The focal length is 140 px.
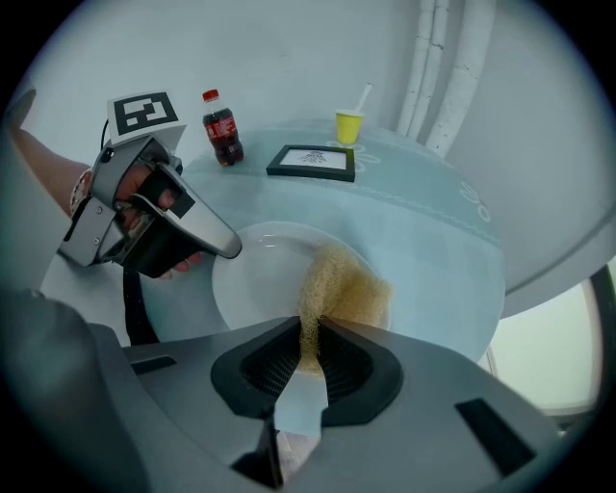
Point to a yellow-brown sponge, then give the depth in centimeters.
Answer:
[342,288], 11.7 centimeters

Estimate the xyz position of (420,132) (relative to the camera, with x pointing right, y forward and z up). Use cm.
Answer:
(42.1, 38.3, 43.3)

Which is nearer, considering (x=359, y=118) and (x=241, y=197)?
(x=241, y=197)

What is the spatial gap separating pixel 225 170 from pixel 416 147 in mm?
543

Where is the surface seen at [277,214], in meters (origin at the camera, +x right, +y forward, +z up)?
(-0.042, 0.191, 0.044)

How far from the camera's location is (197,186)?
245mm

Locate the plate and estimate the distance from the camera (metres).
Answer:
(261, 280), 0.138 metres

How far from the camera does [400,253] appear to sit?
0.509 feet

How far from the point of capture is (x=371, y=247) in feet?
0.53

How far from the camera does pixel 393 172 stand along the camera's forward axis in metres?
0.25

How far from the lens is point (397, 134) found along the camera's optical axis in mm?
403

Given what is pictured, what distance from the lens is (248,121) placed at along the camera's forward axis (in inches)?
20.78

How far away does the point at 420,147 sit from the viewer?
0.35 metres

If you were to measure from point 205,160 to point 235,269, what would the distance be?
0.38 meters

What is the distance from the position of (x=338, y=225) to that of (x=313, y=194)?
7.0cm

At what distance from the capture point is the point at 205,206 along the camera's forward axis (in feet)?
0.34

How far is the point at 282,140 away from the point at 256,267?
0.37m

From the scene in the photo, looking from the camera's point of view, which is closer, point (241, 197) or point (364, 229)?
point (364, 229)

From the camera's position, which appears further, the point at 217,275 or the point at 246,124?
the point at 246,124
